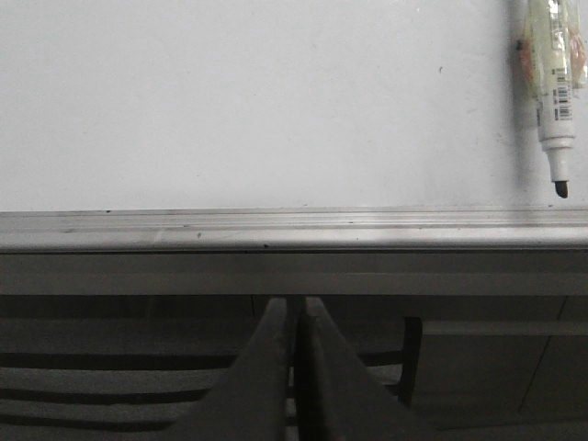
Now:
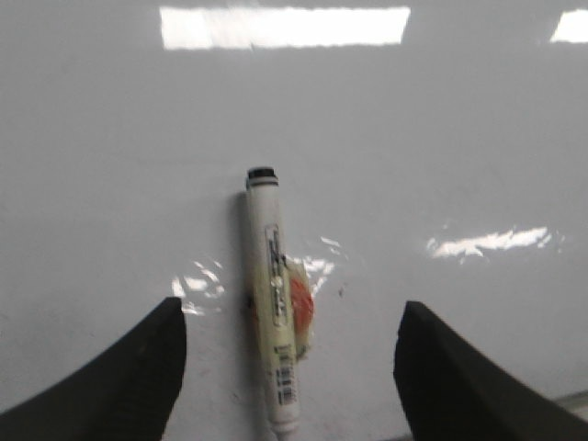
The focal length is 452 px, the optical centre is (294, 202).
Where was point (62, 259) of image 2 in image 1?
[349, 2]
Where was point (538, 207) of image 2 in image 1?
out of view
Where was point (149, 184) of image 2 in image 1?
out of view
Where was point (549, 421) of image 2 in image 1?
on the gripper
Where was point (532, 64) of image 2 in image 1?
out of view
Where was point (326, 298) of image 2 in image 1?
out of view
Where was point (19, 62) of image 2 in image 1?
out of view
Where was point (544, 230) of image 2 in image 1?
out of view
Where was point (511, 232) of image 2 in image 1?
out of view
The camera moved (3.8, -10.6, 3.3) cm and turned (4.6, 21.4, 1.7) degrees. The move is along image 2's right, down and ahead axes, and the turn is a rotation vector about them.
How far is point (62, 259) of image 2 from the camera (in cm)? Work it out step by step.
In image 1: (349, 2)
Lens distortion: small
With the camera's turn undone = (349, 2) rotated by (-4.6, -21.4, -1.7) degrees = (173, 41)
Parallax in y = 41 - 259 = -218 px
Pixels from centre = 41 - 202 = -161 px
Depth = (focal length * move down - pixels from centre * move ahead) / parallax = (452 * (-10.6) - (-161) * 3.3) / (-218) = (-4791.2 - (-531.3)) / (-218) = -4259.9 / (-218) = 19.5 cm
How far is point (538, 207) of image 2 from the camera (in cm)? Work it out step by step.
In image 1: out of view, so can't triangulate
Depth by eye ~ 27.2 cm
